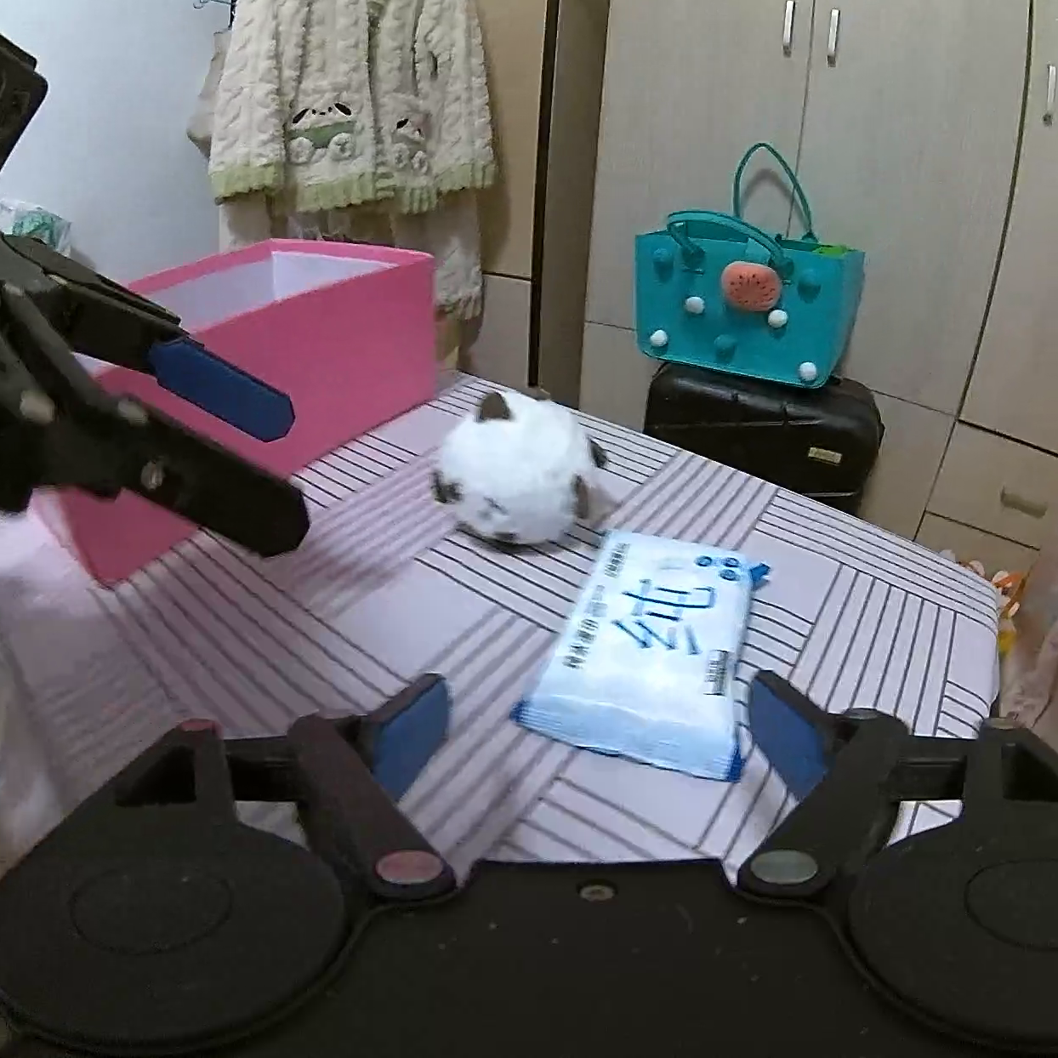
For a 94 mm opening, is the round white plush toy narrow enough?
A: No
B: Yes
B
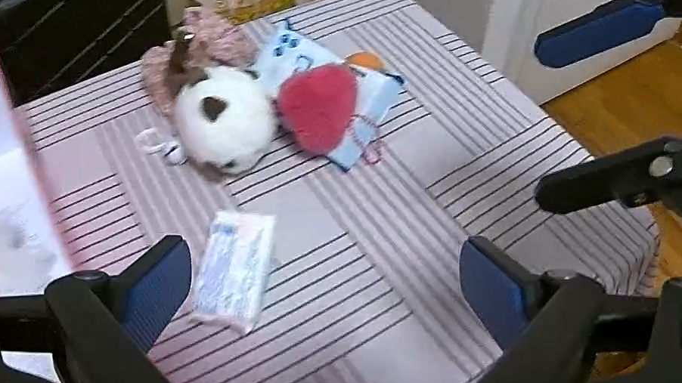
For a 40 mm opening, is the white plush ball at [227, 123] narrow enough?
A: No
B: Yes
A
